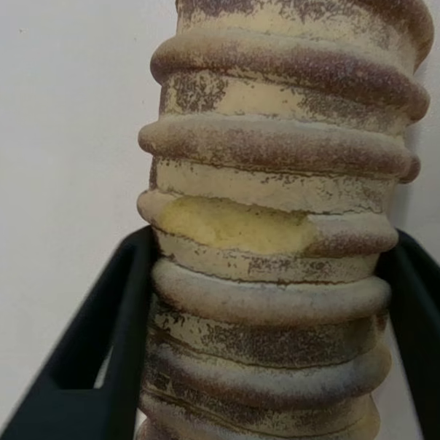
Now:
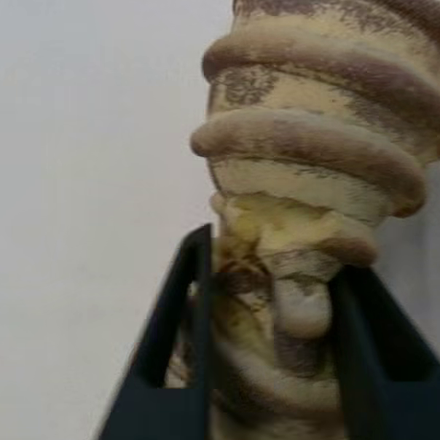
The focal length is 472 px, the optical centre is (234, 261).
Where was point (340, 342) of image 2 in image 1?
on the gripper
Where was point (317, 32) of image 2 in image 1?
moved
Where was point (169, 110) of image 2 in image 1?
out of view
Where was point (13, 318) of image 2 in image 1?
out of view
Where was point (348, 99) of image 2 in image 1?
moved
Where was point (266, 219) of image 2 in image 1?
moved
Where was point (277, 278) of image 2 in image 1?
moved
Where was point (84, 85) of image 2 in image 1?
out of view
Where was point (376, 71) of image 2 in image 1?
moved
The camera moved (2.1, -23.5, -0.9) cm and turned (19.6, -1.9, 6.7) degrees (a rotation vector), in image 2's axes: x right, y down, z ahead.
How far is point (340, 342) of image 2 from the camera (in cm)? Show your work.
In image 1: it moves with the camera, so can't triangulate
Depth by eye: about 9.3 cm
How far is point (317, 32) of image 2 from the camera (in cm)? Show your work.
In image 1: it moved, so can't triangulate
Depth by eye: about 8.8 cm
